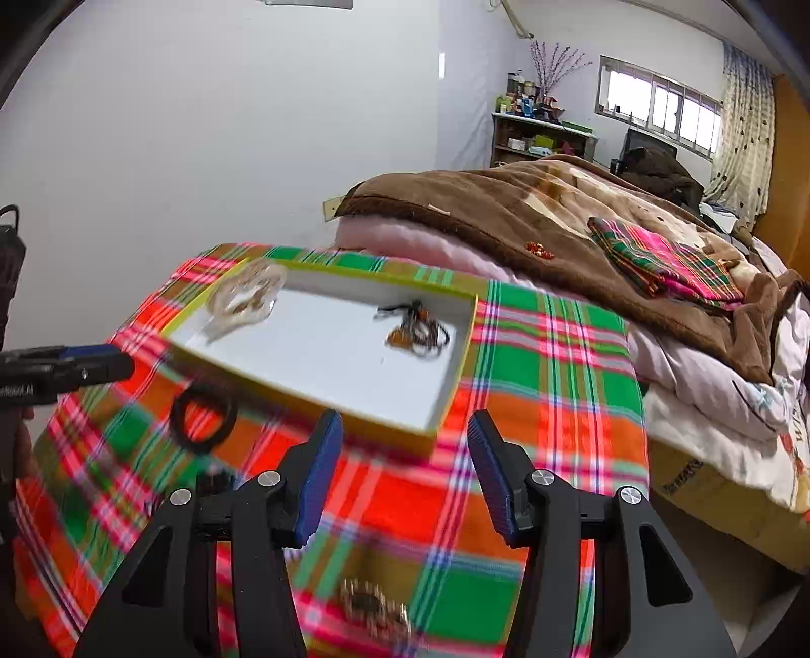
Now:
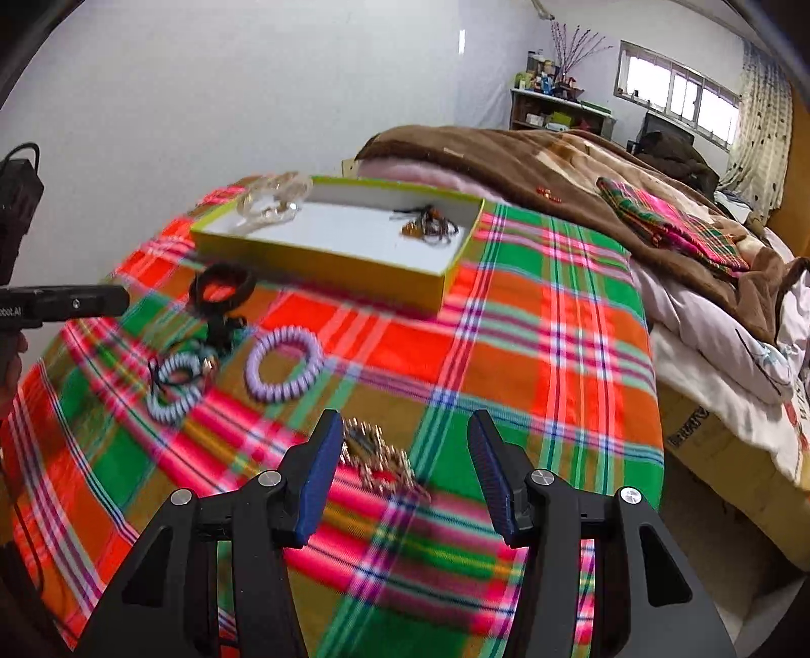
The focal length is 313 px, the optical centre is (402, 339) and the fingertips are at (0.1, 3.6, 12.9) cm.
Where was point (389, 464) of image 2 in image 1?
[391, 619]
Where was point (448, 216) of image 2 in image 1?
[437, 317]
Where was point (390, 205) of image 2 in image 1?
[374, 298]
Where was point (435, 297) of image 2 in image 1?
[427, 446]
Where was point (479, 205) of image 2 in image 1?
[471, 301]
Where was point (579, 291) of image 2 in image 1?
[578, 400]
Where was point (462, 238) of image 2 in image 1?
[453, 345]
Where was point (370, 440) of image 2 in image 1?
[372, 600]
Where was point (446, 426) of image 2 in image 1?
[441, 583]
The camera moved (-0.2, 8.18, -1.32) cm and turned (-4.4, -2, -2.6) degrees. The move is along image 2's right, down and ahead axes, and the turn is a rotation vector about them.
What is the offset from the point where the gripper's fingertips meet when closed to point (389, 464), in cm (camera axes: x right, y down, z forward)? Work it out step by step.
Match in image 1: (391, 619)
Lens distortion: too large to triangulate
Estimated depth ~ 14.4 cm
Right of the camera ~ -0.6 cm
Down from the camera ~ 6.1 cm
From the fingertips = (right, down, depth) - fingertips = (-0.6, 6.1, 14.4) - (0.1, 3.6, 12.9) = (-0.7, 2.5, 1.5) cm
Between the fingers? no
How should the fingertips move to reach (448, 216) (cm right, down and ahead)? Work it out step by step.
Match in image 1: (437, 317)
Lens distortion: too large to triangulate
Estimated depth ~ 30.3 cm
Right of the camera ~ 4.8 cm
Down from the camera ~ -12.8 cm
From the fingertips = (right, down, depth) - fingertips = (4.8, -12.8, 30.3) - (0.1, 3.6, 12.9) = (4.7, -16.4, 17.4) cm
Between the fingers? no
